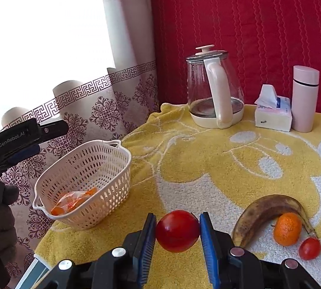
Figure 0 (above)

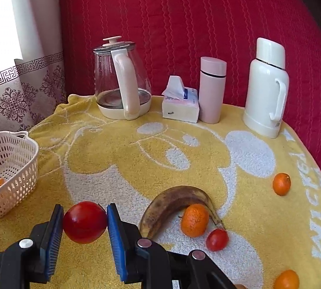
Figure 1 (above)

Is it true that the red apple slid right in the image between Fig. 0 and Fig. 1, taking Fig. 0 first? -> No.
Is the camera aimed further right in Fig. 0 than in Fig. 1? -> No.
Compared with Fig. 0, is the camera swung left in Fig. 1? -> No.
